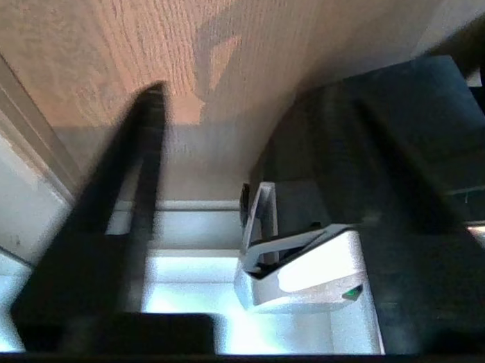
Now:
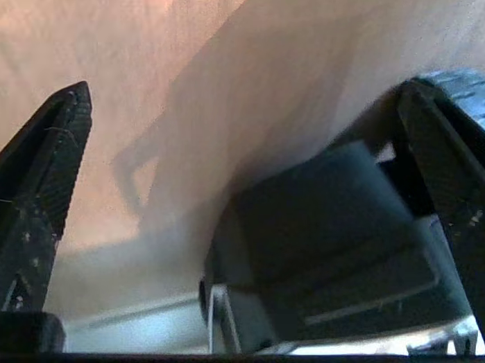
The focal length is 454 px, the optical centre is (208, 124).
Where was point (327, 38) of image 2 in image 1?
out of view
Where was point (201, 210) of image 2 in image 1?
[265, 108]
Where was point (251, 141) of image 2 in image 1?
[335, 39]
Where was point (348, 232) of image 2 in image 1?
[424, 129]
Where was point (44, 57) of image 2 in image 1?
out of view
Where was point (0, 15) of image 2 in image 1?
out of view
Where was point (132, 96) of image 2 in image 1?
out of view
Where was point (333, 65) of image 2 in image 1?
out of view
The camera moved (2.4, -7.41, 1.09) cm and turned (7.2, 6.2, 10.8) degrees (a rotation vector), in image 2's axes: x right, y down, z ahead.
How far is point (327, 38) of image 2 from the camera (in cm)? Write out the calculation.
Same point in image 1: out of view, so can't triangulate
Estimated depth ≈ 42.9 cm
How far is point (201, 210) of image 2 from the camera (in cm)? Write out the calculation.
Same point in image 1: (265, 108)
Lens distortion: small
Without the rotation = (265, 108) rotated by (-7.2, -6.2, -10.8) degrees = (217, 159)
Parallax in y = 159 - 210 = -51 px
Pixels from centre = 159 - 124 = 35 px
Depth = (focal length * move down - pixels from centre * move ahead) / parallax = (454 * (-7.41) - 35 * 1.09) / (-51) = (-3364.14 - 38.15) / (-51) = -3402.29 / (-51) = 66.7 cm
